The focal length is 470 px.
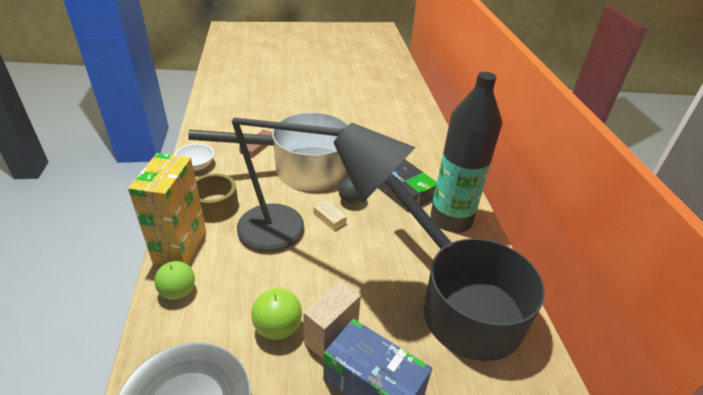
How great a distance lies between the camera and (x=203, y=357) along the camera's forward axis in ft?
2.240

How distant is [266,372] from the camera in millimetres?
684

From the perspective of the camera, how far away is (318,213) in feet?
3.058

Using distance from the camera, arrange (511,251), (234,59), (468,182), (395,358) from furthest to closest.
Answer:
1. (234,59)
2. (468,182)
3. (511,251)
4. (395,358)

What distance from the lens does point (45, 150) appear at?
7.909ft

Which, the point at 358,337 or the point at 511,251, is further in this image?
the point at 511,251

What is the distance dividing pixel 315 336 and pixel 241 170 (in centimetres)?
48.9

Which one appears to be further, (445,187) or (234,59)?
(234,59)

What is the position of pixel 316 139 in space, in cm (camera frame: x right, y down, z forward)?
(-8.2, -13.8, 111.2)

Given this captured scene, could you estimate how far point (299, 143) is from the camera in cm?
110.9

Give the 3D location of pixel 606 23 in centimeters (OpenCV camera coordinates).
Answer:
(119.7, -81.8, 221.5)

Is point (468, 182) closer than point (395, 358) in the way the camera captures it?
No

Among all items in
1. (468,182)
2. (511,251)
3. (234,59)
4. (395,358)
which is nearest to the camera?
(395,358)

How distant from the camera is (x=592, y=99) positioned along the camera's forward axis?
2.341 meters

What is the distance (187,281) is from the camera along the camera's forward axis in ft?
2.471

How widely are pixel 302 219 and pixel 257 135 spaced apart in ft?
0.680

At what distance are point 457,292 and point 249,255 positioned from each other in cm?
37.6

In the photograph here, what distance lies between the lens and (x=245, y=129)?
1.178 metres

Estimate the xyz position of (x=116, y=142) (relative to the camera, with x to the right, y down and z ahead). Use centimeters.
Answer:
(-113.6, -26.7, 228.5)

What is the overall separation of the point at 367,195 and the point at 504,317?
33.2cm

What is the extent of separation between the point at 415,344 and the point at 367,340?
11.4 centimetres

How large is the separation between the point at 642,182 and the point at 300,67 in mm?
1049

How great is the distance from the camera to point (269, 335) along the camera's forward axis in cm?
69.2
